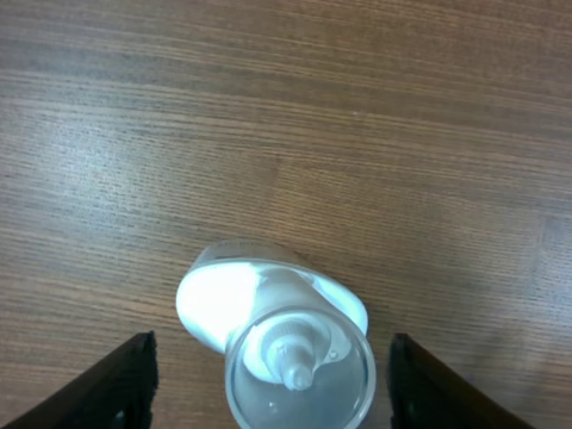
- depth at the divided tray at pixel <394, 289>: no divided tray in this image
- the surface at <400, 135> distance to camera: 22.4 centimeters
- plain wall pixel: not in frame
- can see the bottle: yes
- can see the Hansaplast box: no
